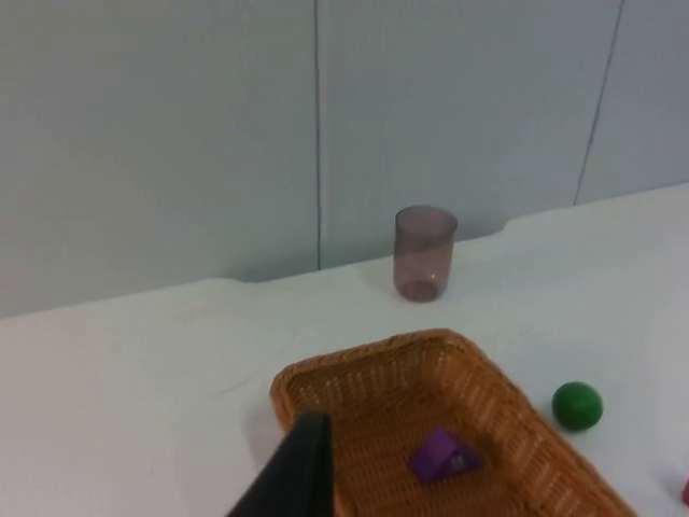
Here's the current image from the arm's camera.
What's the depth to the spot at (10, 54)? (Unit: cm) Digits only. 60.4
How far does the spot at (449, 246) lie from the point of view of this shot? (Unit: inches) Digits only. 29.5
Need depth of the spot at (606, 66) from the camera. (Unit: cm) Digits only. 88.1
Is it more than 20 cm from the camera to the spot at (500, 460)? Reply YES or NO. YES
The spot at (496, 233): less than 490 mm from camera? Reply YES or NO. NO
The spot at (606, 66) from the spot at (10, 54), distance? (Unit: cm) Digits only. 70.8
